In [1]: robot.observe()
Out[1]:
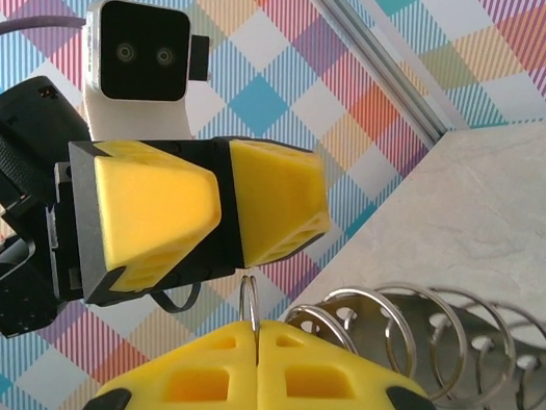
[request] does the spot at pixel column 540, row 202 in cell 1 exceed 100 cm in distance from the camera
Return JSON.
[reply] {"result": false}
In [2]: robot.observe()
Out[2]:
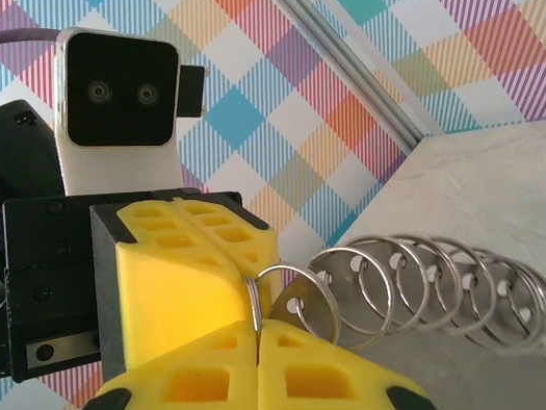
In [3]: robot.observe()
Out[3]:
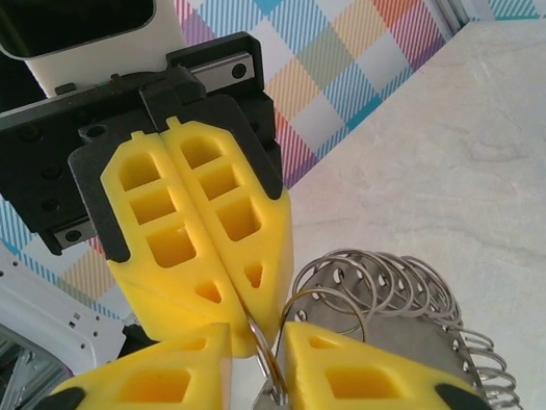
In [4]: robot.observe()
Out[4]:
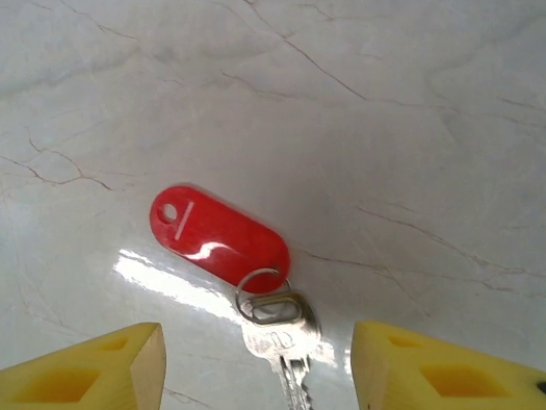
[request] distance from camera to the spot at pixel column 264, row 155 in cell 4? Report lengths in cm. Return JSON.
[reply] {"result_cm": 12.5}
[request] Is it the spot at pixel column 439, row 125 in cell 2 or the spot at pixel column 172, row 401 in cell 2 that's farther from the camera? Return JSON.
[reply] {"result": "spot at pixel column 439, row 125 in cell 2"}
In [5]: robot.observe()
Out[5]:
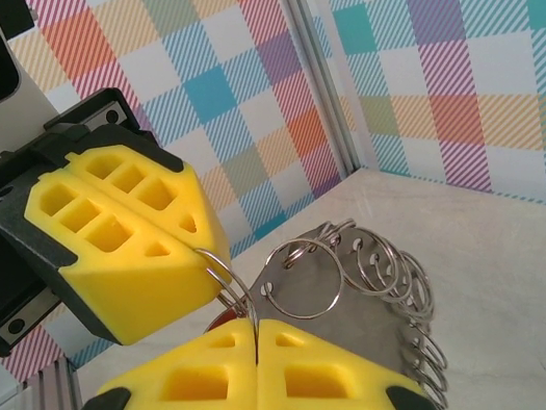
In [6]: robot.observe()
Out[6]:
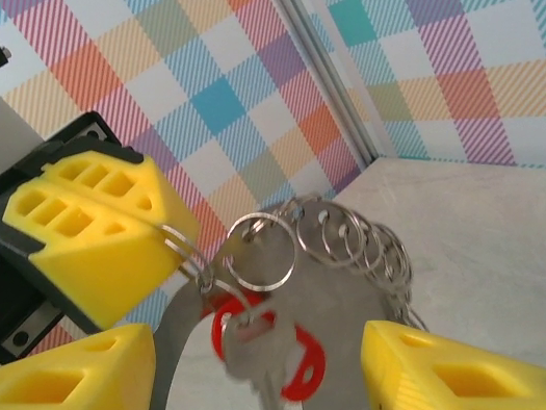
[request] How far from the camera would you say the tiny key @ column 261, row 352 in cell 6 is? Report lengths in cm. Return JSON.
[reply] {"result_cm": 12.5}
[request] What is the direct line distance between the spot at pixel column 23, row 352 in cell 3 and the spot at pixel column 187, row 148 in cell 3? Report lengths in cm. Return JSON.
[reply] {"result_cm": 124.7}
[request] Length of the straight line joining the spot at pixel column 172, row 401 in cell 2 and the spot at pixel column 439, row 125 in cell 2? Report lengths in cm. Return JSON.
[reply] {"result_cm": 83.3}
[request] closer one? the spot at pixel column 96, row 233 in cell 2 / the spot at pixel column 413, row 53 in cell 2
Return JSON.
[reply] {"result": "spot at pixel column 96, row 233 in cell 2"}
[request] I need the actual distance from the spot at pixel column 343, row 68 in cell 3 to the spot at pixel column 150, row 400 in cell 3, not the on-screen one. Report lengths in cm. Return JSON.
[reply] {"result_cm": 78.3}
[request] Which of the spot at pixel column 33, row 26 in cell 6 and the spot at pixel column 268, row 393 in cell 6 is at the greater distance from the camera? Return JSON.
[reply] {"result": "spot at pixel column 33, row 26 in cell 6"}
